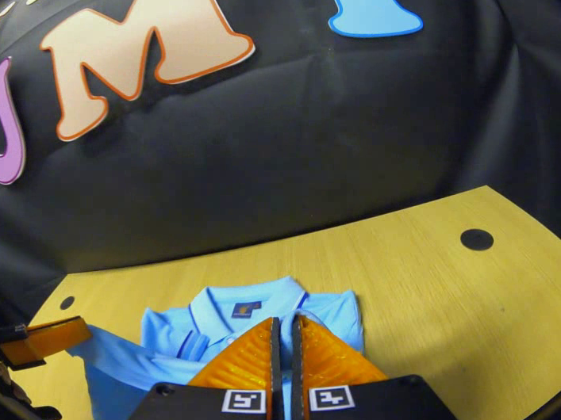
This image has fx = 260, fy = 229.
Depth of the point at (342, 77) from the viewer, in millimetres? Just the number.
313

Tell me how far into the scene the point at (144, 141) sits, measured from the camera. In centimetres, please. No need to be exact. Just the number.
33

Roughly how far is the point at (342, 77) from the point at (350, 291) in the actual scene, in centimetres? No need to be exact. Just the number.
33

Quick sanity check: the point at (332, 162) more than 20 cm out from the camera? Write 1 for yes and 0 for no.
1

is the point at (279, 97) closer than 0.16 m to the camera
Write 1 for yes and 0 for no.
0

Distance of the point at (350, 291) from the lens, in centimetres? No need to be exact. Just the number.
27

